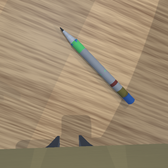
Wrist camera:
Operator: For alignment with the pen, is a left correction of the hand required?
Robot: no
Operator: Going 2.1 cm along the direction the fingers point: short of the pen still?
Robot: yes
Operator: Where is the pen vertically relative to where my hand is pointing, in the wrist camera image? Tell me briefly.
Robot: Just 7.5 cm up.
